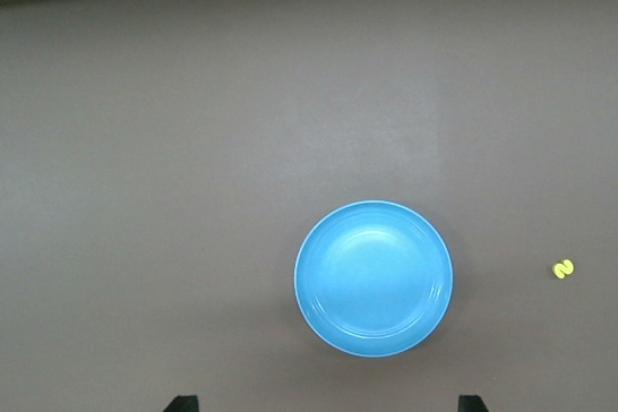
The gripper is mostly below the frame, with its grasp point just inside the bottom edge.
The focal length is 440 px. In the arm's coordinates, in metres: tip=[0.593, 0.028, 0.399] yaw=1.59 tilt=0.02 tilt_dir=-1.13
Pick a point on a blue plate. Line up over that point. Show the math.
Blue plate: at (375, 279)
Where the gripper would land: (356, 257)
Gap right in the image ≈ 0.024 m
Gap up in the image ≈ -0.028 m
Image right, in the arm's axes = (cos(yaw), sin(yaw)) = (cos(1.59), sin(1.59)) = (-0.019, 1.000)
Image up, in the arm's axes = (-sin(yaw), cos(yaw)) = (-1.000, -0.019)
Move = gap right × image right + gap up × image up = 0.024 × (-0.019, 1.000) + (-0.028) × (-1.000, -0.019) = (0.028, 0.025) m
Goal = tip + move = (0.593, 0.028) + (0.028, 0.025) = (0.621, 0.053) m
Length of the move = √(0.028² + 0.025²) = 0.038 m
Lined up before the move (within 0.02 m)? 0.038 ≥ 0.02, so no
